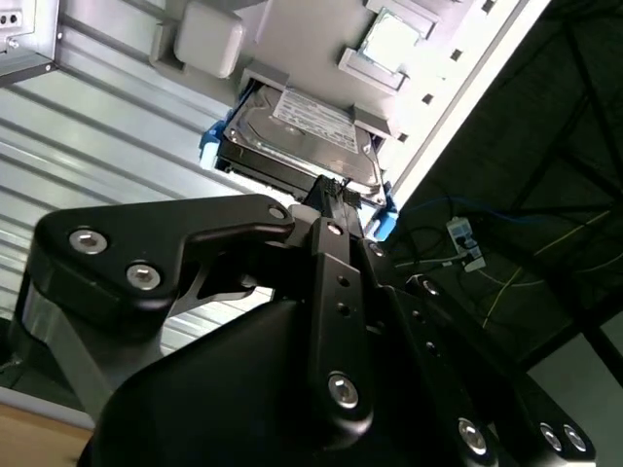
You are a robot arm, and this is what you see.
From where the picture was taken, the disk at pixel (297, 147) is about 22cm away.
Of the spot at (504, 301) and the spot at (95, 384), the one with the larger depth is the spot at (504, 301).
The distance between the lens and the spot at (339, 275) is 10cm.
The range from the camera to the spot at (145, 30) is 31cm.
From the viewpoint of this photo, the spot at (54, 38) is 31cm away.
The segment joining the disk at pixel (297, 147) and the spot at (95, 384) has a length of 18cm.
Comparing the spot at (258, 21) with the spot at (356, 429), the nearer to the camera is the spot at (356, 429).
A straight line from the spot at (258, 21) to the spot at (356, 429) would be 31cm long.
